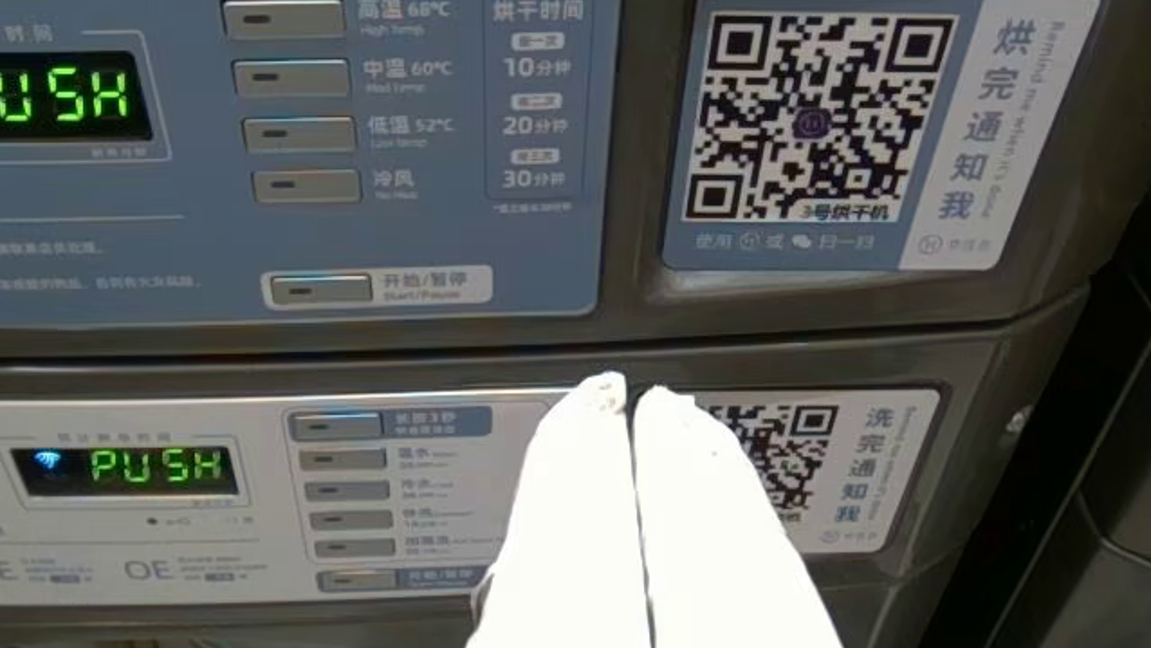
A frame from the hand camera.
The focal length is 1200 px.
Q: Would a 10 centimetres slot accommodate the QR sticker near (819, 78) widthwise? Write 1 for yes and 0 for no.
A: 1
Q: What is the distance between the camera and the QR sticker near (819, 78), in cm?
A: Roughly 30 centimetres.
